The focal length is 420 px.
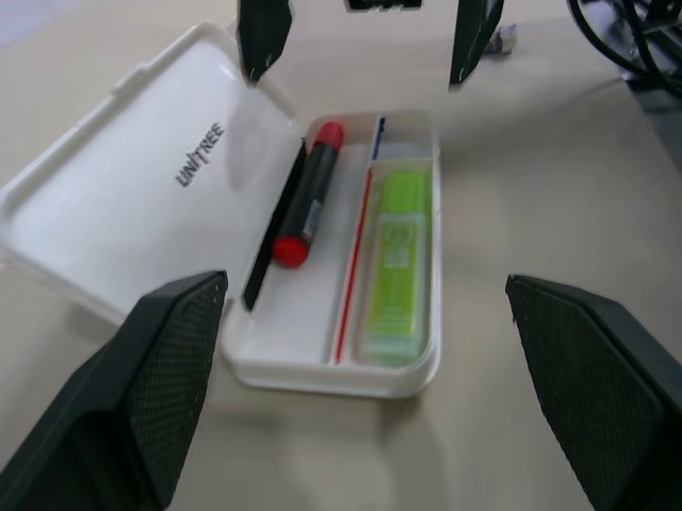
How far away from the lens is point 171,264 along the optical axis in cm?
16.8

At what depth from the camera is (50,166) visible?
14.5 centimetres

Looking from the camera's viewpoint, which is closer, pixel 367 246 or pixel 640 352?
pixel 640 352

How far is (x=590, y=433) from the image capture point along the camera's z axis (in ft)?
0.227

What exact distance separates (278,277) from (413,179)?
3.38 inches

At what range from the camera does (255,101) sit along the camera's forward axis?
246 millimetres

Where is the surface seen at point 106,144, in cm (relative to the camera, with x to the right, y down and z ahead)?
(-9.3, -4.5, 16.4)

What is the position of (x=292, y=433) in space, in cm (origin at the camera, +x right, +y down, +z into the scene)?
(-1.8, 6.4, 15.2)

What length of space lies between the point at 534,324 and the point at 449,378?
7.3 cm

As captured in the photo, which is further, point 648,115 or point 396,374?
point 648,115

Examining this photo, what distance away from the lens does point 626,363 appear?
62 mm

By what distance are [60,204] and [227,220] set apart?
0.232ft

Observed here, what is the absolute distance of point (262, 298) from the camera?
7.72 inches

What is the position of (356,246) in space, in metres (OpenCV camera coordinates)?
(0.007, -0.005, 0.202)

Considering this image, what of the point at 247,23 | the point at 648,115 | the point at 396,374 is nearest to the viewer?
the point at 396,374

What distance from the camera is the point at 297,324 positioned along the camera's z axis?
18.3 centimetres

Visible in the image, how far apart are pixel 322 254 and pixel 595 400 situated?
0.500ft

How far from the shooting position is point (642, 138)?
235mm

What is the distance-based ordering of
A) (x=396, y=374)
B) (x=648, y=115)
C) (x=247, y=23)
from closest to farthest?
(x=396, y=374) → (x=247, y=23) → (x=648, y=115)

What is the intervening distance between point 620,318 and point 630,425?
0.058 feet

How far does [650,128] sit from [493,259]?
142 mm

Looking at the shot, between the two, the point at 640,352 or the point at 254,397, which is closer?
the point at 640,352

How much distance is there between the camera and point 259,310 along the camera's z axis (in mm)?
192
